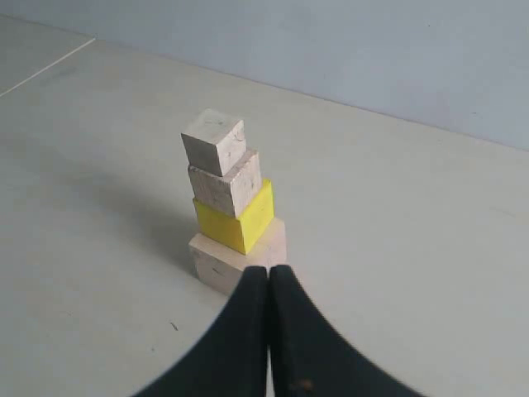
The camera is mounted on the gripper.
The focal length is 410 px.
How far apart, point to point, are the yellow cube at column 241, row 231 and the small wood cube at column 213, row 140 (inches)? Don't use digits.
Four inches.

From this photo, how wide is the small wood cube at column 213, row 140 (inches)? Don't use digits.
Two inches.

